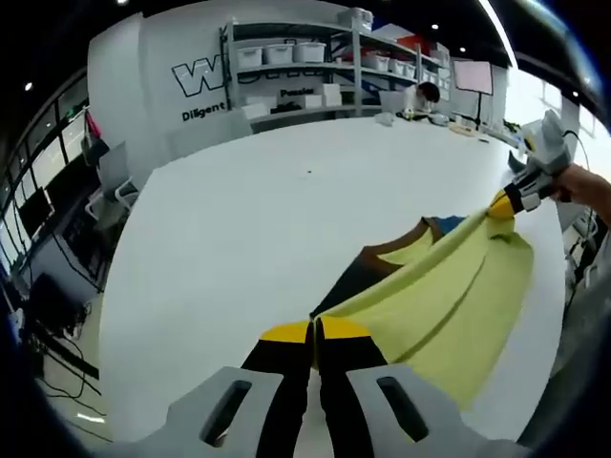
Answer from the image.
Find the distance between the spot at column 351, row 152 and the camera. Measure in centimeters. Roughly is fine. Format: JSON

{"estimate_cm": 59}

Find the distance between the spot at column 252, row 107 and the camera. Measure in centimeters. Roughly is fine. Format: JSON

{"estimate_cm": 170}

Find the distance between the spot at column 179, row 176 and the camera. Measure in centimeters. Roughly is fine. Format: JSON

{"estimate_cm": 57}

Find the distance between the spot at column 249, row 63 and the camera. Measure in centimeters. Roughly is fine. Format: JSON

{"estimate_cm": 144}

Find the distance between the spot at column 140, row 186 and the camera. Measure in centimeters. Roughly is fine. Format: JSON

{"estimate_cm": 171}

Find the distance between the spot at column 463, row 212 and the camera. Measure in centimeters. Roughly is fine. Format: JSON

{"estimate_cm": 32}

